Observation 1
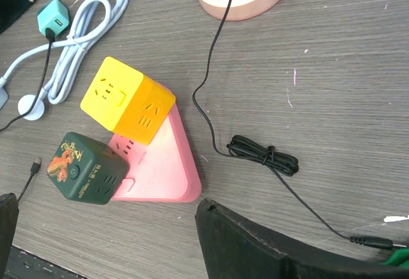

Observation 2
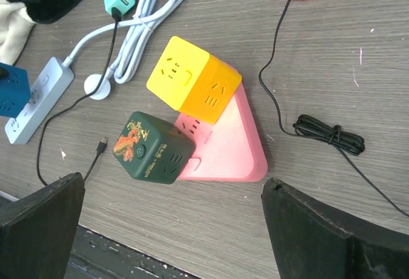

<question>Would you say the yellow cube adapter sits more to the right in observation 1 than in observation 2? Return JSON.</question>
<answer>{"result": "no"}</answer>
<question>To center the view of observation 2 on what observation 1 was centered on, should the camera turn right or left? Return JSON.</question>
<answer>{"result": "right"}</answer>
